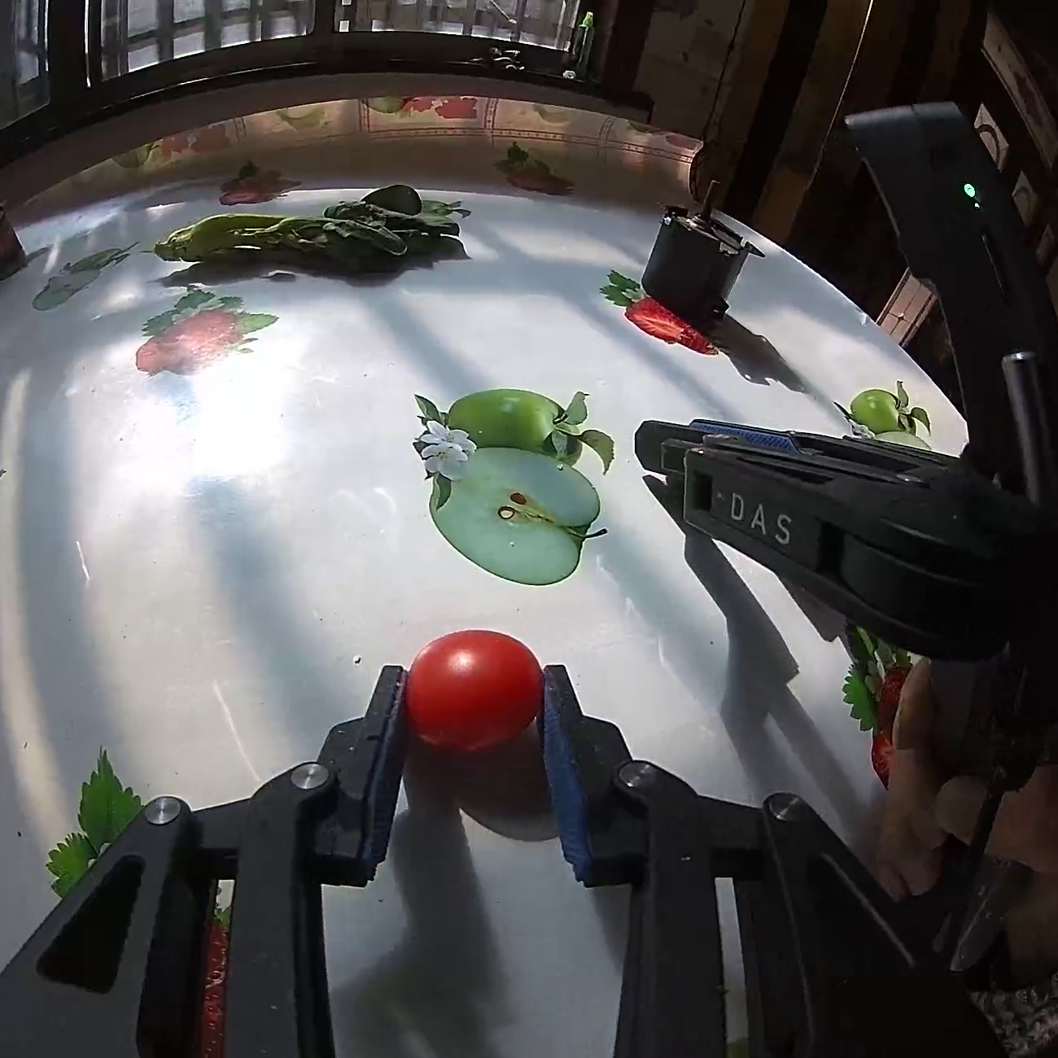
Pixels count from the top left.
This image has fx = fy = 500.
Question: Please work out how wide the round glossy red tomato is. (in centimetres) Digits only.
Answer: 3.1

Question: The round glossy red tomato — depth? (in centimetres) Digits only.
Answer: 10.6

